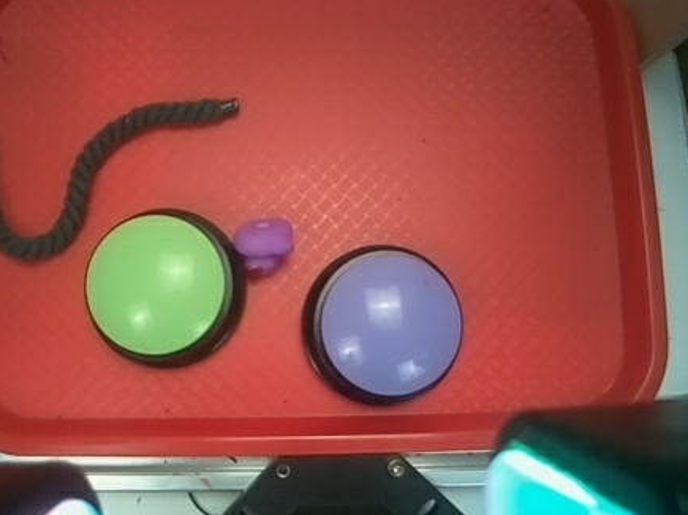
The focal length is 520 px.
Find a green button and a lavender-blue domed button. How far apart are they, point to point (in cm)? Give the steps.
Green button: at (154, 286), depth ≈ 26.1 cm
Lavender-blue domed button: at (383, 321), depth ≈ 26.9 cm
Difference across the image ≈ 11.7 cm
Depth difference = 26.9 − 26.1 = 0.8 cm
Total distance = √(difference across the image² + depth difference²) = √(11.7² + 0.8²) = 11.7 cm
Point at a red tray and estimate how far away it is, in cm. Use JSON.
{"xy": [451, 79], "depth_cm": 31.1}
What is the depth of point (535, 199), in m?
0.308
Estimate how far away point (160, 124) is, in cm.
29.9
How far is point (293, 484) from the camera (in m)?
0.276
